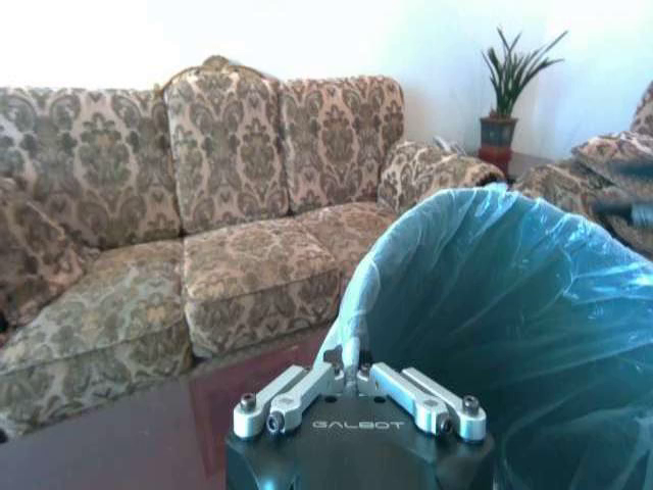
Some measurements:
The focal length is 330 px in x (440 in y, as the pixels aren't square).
Which one is farther, camera-wise: the spot at 153,448 or the spot at 19,277?
Answer:
spot at 19,277
Which one is farther, camera-wise: the spot at 139,399 or the spot at 351,165?
Answer:
spot at 351,165
Which one is farther, camera-wise: the spot at 44,38 or the spot at 464,36?
Answer:
spot at 464,36
How far from the camera would you say the spot at 142,91 is, in m?
Answer:
1.51
Could you tell me how far apart the spot at 153,448 and the spot at 142,91 really are, in m?
Answer:
1.32
How far apart, point to point, are the spot at 464,36 and the spot at 19,277, in m?
Answer:
2.67
